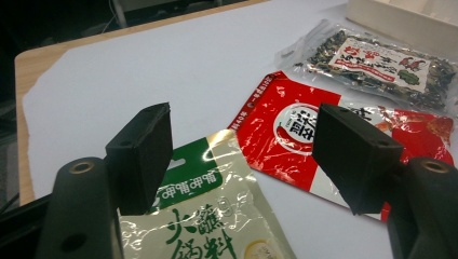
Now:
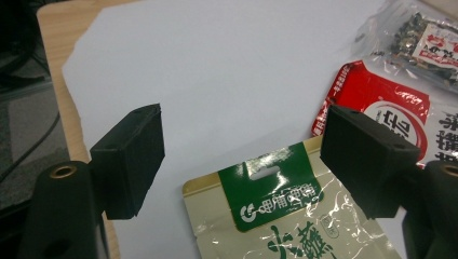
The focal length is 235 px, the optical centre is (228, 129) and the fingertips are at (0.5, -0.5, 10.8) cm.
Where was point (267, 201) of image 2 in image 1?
[171, 188]
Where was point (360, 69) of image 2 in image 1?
[281, 78]
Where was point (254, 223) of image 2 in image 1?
[157, 207]
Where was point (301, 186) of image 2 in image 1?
[204, 175]
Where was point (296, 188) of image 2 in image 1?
[199, 177]
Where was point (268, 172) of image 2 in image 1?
[175, 164]
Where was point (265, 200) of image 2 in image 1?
[169, 187]
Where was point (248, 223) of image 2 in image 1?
[153, 207]
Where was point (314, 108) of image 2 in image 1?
[235, 112]
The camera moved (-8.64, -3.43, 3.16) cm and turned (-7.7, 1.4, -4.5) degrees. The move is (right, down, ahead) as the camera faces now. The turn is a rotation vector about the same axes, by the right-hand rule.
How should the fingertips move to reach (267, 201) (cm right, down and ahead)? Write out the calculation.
In image 1: (171, 188)
Lens distortion: small
With the camera's turn undone = (171, 188) rotated by (7.7, -1.4, 4.5) degrees = (163, 151)
Parallax in x = 163 - 267 = -104 px
Pixels from centre = 163 - 228 = -65 px
Depth = (focal length * move right - pixels from centre * move ahead) / parallax = (235 * (-8.64) - (-65) * 3.16) / (-104) = (-2030.4 - (-205.4)) / (-104) = -1825 / (-104) = 17.5 cm
Right of the camera = (x - centre x) * depth / focal length = (267 - 228) * 17.5 / 235 = 2.9 cm
Down from the camera = (y - centre y) * depth / focal length = (201 - 129) * 17.5 / 235 = 5.4 cm
Offset = (right, down, depth) - fingertips = (2.9, 5.4, 17.5) - (0.5, -0.5, 10.8) = (2.4, 5.9, 6.7) cm
Between the fingers? no
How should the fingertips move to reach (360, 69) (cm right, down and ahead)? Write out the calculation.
In image 1: (281, 78)
Lens distortion: small
With the camera's turn undone = (281, 78) rotated by (7.7, -1.4, 4.5) degrees = (282, 48)
Parallax in x = 282 - 360 = -78 px
Pixels from centre = 282 - 228 = 54 px
Depth = (focal length * move right - pixels from centre * move ahead) / parallax = (235 * (-8.64) - 54 * 3.16) / (-78) = (-2030.4 - 170.64) / (-78) = -2201.04 / (-78) = 28.2 cm
Right of the camera = (x - centre x) * depth / focal length = (360 - 228) * 28.2 / 235 = 15.8 cm
Down from the camera = (y - centre y) * depth / focal length = (69 - 129) * 28.2 / 235 = -7.2 cm
Offset = (right, down, depth) - fingertips = (15.8, -7.2, 28.2) - (0.5, -0.5, 10.8) = (15.3, -6.7, 17.4) cm
Between the fingers? no
